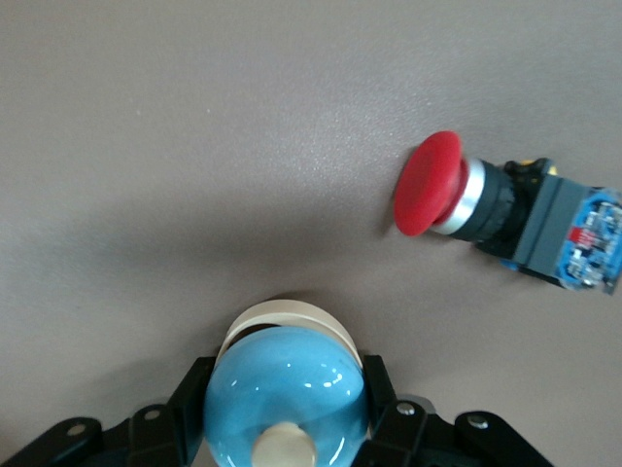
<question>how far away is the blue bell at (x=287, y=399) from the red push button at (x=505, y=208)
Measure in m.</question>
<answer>Roughly 0.093 m.</answer>
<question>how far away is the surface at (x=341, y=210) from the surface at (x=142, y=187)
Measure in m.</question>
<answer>Roughly 0.079 m.</answer>
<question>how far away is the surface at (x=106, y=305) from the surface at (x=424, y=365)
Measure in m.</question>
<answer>Roughly 0.134 m.</answer>
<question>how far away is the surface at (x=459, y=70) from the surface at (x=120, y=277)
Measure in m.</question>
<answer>Roughly 0.157 m.</answer>
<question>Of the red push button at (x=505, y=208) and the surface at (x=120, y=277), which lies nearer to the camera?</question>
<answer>The red push button at (x=505, y=208).</answer>
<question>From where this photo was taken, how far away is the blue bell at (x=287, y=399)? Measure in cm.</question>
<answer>Roughly 11.6 cm.</answer>
